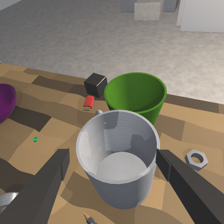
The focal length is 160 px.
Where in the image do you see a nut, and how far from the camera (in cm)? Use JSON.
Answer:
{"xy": [198, 156], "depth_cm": 26.0}

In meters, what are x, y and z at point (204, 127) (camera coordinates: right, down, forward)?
(0.164, 0.027, 0.300)

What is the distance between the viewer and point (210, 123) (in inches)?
11.94

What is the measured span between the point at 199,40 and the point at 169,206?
196.2cm

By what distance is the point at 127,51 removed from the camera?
1800mm

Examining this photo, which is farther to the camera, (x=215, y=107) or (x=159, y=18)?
(x=159, y=18)

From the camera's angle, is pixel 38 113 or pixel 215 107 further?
pixel 38 113

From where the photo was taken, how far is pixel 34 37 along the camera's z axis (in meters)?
2.438

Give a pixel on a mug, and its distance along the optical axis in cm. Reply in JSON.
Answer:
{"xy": [119, 156], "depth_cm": 27.4}

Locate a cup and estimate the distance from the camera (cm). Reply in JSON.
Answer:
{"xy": [136, 94], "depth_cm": 29.8}

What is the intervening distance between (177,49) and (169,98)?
158.2 centimetres

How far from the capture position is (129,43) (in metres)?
1.920

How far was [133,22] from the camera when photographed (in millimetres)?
2305

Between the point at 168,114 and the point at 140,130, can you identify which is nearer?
the point at 140,130

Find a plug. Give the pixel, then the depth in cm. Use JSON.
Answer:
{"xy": [88, 103], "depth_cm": 35.7}

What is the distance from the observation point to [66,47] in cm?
204.9

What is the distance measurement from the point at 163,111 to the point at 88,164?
7.70 inches

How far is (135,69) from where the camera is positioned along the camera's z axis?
1.562 meters

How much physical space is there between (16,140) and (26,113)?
0.075 m

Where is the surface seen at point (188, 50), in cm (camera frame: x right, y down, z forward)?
(75.7, -61.0, 166.5)

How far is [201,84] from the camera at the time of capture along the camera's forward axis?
1.329 metres
